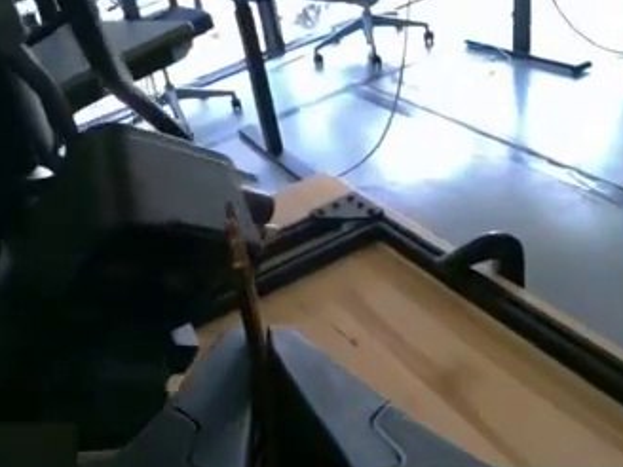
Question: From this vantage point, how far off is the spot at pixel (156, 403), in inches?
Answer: That's 7.1 in.

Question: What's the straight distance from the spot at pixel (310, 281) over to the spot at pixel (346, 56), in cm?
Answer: Around 363.9 cm, point to point.

